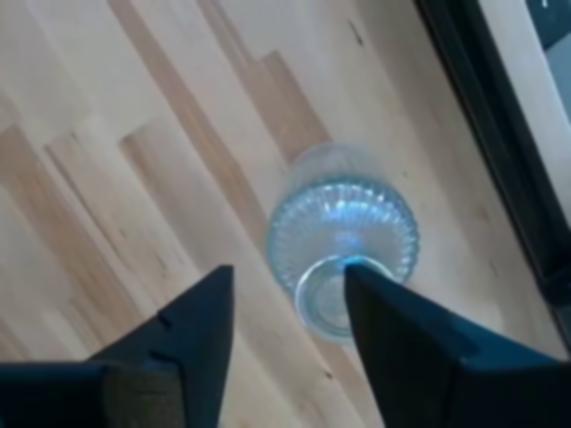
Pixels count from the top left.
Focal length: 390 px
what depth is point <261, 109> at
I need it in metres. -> 0.219
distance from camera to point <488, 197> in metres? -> 0.225
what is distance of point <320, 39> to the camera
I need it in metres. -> 0.205
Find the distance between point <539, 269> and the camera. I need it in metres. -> 0.228
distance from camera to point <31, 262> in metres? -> 0.266
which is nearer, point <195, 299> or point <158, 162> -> point <195, 299>
